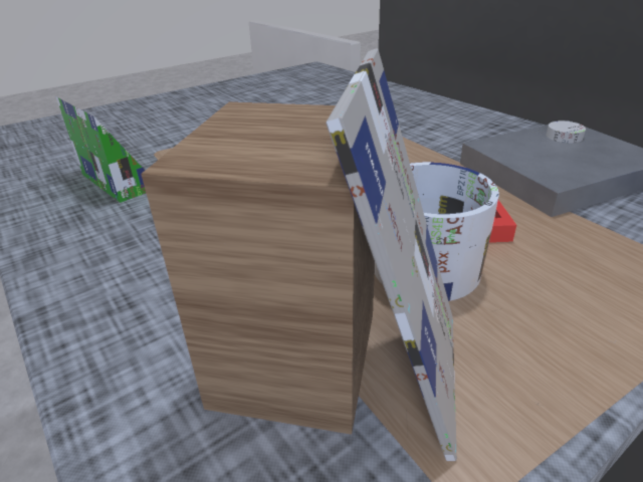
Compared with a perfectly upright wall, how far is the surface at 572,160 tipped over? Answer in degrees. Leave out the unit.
90
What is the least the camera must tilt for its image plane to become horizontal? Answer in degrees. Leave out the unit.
57
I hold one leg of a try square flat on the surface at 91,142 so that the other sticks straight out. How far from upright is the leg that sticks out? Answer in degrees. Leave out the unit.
90
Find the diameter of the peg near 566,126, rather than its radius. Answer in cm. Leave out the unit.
3.4
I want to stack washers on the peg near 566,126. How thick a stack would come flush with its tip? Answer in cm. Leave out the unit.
1.0
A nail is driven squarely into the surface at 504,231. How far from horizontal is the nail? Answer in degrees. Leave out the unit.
0
